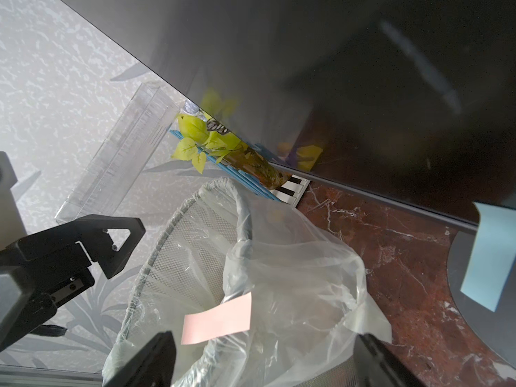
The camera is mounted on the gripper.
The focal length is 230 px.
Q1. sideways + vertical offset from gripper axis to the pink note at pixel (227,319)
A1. 2.4 cm left, 4.3 cm down

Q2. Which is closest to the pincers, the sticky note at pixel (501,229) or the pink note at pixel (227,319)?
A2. pink note

